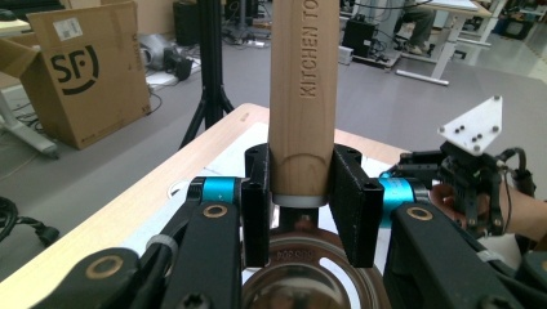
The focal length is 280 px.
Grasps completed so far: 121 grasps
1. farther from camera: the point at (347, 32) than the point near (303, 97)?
Yep
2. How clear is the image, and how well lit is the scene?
The scene is lit well enough to see clearly, and the engraved lettering in the foreground is readable.
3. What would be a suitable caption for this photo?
A robotic gripper holds a wooden-handled kitchen tool above a table in a cluttered workspace.
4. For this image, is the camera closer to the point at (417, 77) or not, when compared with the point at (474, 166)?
Nope
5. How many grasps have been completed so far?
So far, 121 grasps have been completed.
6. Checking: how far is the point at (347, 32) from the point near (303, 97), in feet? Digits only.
10.0
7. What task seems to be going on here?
The gripper seems to be grasping a kitchen utensil by its wooden handle to handle it over the table.
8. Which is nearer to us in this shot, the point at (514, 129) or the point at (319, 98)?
point at (319, 98)
